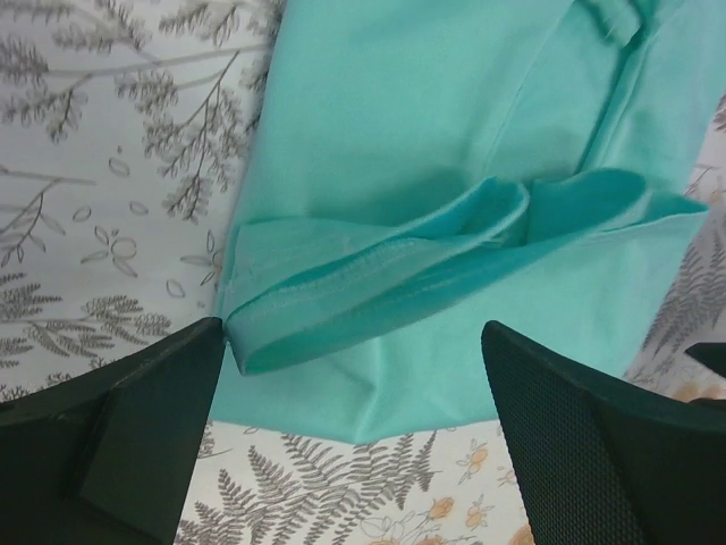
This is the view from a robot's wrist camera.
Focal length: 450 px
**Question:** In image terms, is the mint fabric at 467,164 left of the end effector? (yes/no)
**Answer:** No

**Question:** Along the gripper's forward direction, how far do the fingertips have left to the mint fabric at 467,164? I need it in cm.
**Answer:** About 8.9cm

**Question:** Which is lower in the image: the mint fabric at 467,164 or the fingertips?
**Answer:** The fingertips

